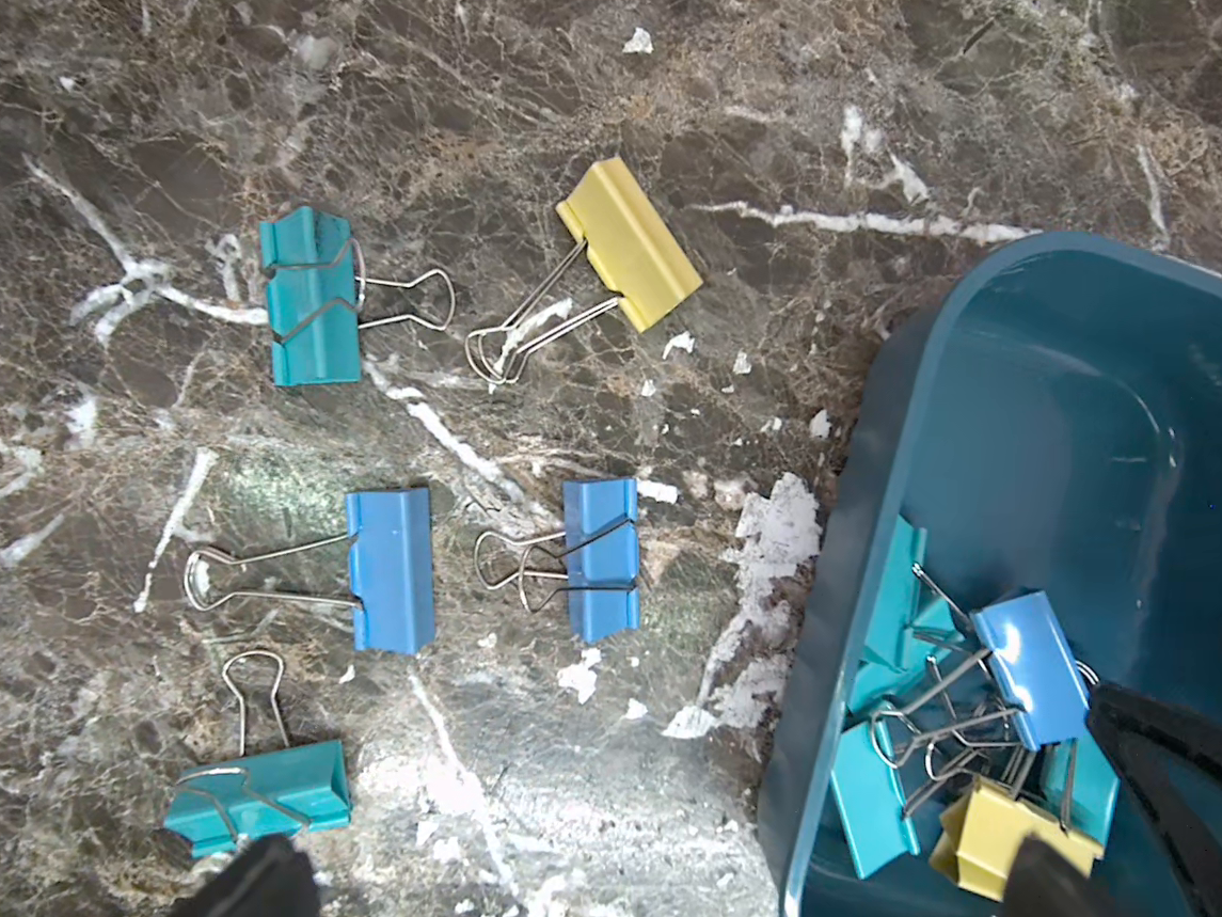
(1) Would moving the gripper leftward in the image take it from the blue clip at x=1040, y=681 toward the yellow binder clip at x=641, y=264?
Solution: Yes.
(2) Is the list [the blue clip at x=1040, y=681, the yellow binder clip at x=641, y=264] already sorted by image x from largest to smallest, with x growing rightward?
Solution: Yes.
